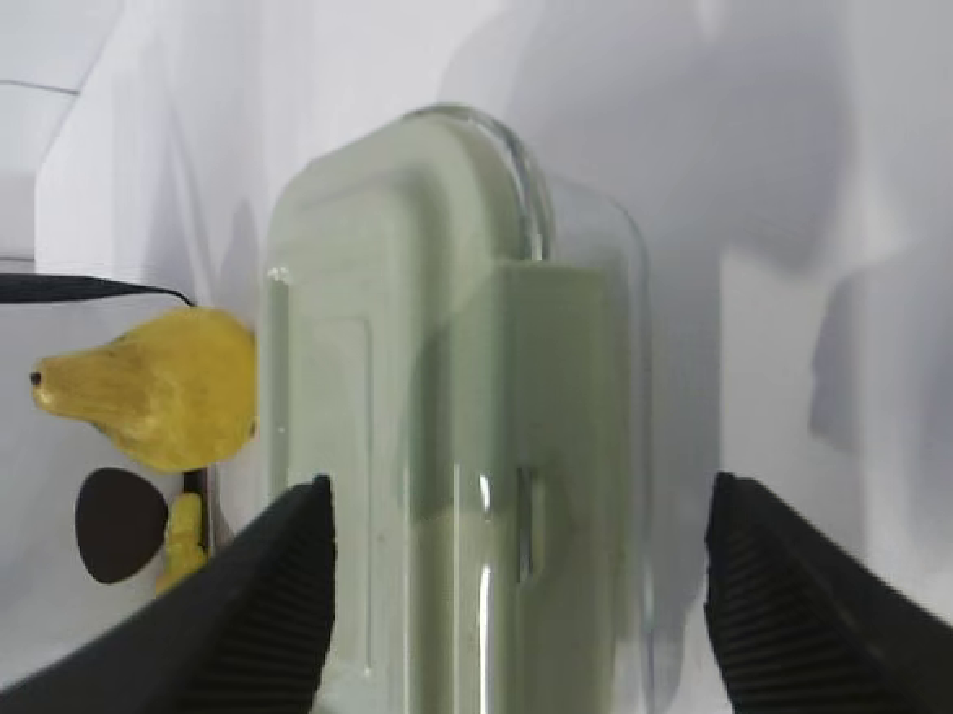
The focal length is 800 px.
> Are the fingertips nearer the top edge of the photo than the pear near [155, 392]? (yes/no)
No.
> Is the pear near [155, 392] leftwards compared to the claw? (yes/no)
Yes.
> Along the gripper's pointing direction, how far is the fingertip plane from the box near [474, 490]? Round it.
About 1 cm, forward only.
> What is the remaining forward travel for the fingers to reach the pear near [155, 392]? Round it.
Around 19 cm forward.
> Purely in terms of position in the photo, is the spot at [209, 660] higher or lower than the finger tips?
The spot at [209, 660] is lower in the photo.
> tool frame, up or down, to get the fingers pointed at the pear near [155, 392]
Go down.
